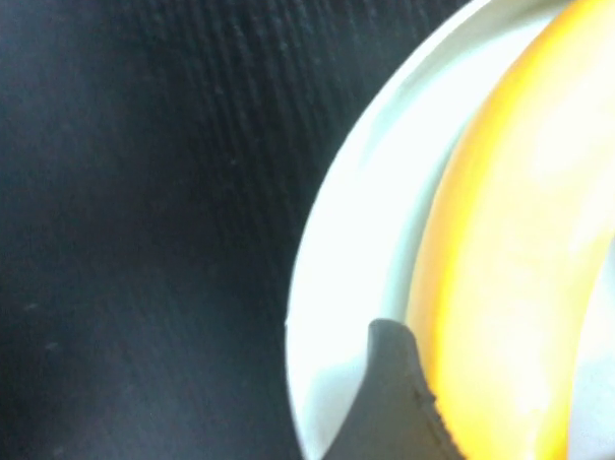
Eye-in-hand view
Input: The banana located at (526,265) is how far from the camera?
1) 60 millimeters
2) 127 millimeters
Output: 2
Input: The spot at pixel (13,211) is how far from the camera?
1) 704 millimeters
2) 176 millimeters
3) 352 millimeters
Output: 2
Input: The spot at pixel (380,76) is how far from the camera?
1) 158 millimeters
2) 324 millimeters
Output: 1
Input: The spot at pixel (140,261) is how far from the camera?
1) 388 millimeters
2) 178 millimeters
Output: 2
Input: The spot at pixel (16,454) is how far from the camera?
1) 303 millimeters
2) 199 millimeters
3) 462 millimeters
4) 130 millimeters
Output: 2
Input: The spot at pixel (165,237) is how far from the camera?
1) 175 millimeters
2) 87 millimeters
Output: 1
Input: The spot at pixel (112,236) — depth?
1) 123 millimeters
2) 176 millimeters
3) 253 millimeters
Output: 2
